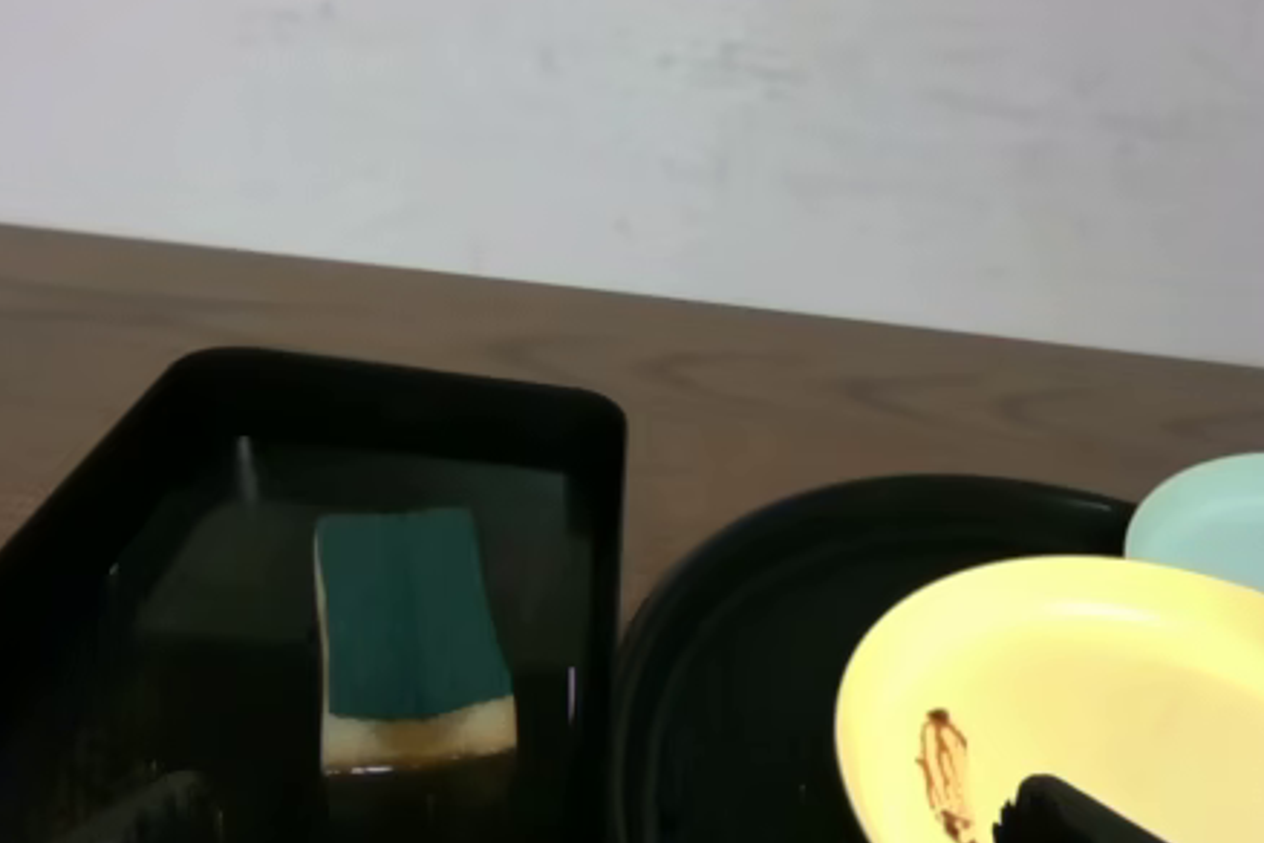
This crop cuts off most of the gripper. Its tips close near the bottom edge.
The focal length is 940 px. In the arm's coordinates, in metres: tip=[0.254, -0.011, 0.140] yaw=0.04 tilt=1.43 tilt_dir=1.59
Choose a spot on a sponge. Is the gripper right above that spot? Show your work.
Sponge: at (417, 671)
Going straight down, the gripper lands: below the picture
Offset right in the picture ≈ -0.041 m
Offset up in the picture ≈ 0.139 m
Picture right, in the arm's axes = (cos(yaw), sin(yaw)) = (cos(0.04), sin(0.04)) = (0.999, 0.040)
Picture up, in the arm's axes = (-sin(yaw), cos(yaw)) = (-0.040, 0.999)
Move = offset right × picture right + offset up × picture up = -0.041 × (0.999, 0.040) + 0.139 × (-0.040, 0.999) = (-0.047, 0.137) m
Target = tip + move = (0.254, -0.011) + (-0.047, 0.137) = (0.207, 0.126) m
Distance to move = √((-0.047)² + 0.137²) = 0.145 m
Lined up (within 0.02 m)? 0.145 ≥ 0.02, so no
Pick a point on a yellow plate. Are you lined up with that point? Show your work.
Yellow plate: at (1109, 671)
Going straight down, the gripper lands: below the picture
Offset right in the picture ≈ 0.190 m
Offset up in the picture ≈ 0.175 m
Picture right, in the arm's axes = (cos(yaw), sin(yaw)) = (cos(0.04), sin(0.04)) = (0.999, 0.040)
Picture up, in the arm's axes = (-sin(yaw), cos(yaw)) = (-0.040, 0.999)
Move = offset right × picture right + offset up × picture up = 0.190 × (0.999, 0.040) + 0.175 × (-0.040, 0.999) = (0.183, 0.182) m
Target = tip + move = (0.254, -0.011) + (0.183, 0.182) = (0.437, 0.171) m
Distance to move = √(0.183² + 0.182²) = 0.258 m
Lined up (within 0.02 m)? 0.258 ≥ 0.02, so no
